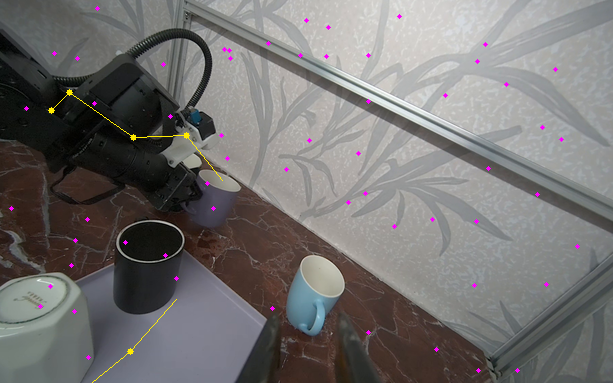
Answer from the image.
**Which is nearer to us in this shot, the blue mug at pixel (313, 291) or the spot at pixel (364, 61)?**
the blue mug at pixel (313, 291)

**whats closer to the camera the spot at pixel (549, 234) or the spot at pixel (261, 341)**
the spot at pixel (261, 341)

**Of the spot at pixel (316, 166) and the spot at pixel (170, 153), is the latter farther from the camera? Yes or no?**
no

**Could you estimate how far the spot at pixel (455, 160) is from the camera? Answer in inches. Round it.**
21in

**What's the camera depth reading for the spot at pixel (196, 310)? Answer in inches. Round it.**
14in

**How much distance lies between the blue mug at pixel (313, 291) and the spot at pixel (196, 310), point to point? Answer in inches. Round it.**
7in

